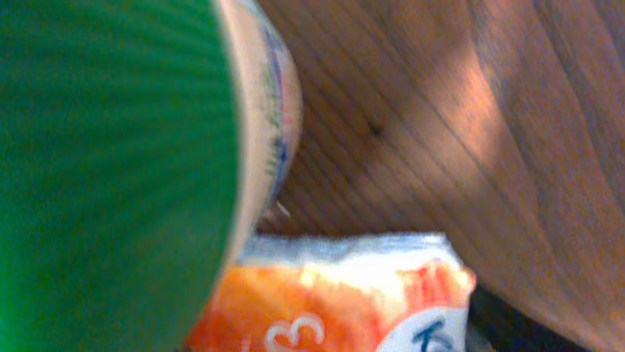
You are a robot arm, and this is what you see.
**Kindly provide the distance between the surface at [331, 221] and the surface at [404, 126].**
approximately 3.5cm

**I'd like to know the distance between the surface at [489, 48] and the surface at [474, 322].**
approximately 6.7cm

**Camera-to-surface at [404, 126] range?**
approximately 8.7cm

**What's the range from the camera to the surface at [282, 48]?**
approximately 8.2cm

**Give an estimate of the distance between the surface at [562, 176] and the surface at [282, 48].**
approximately 8.4cm

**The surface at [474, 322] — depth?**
approximately 6.9cm

